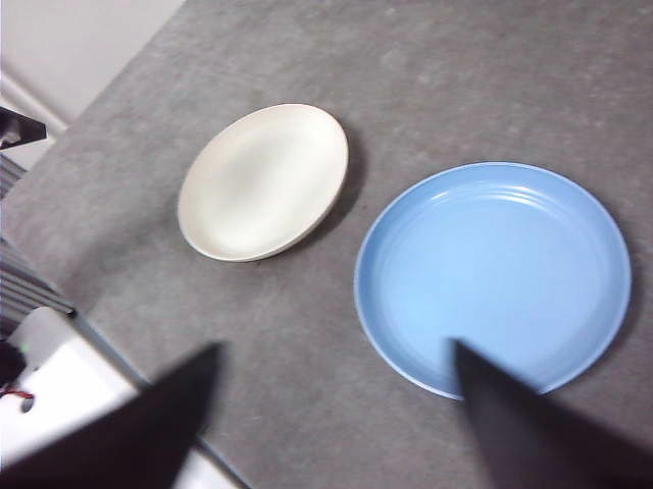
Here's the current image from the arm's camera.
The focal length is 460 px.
Estimate depth: the white plate seen at (x=265, y=181). -> 51.5cm.
Which is the more distant of the point at (x=328, y=26) and the blue plate seen at (x=494, y=274)? -> The point at (x=328, y=26).
For this image, determine the depth of the point at (x=275, y=234). -> 46.9cm.
how far away is the point at (x=328, y=26) from the white plate seen at (x=265, y=181) -> 24.8cm.
Please estimate how far the blue plate seen at (x=494, y=274) lies from the point at (x=275, y=234). -> 21.5cm.
How far away from the viewer does the point at (x=356, y=388) sit? -> 36.9cm.
Guess how far the point at (x=632, y=88) is from the lens. -> 40.5cm.
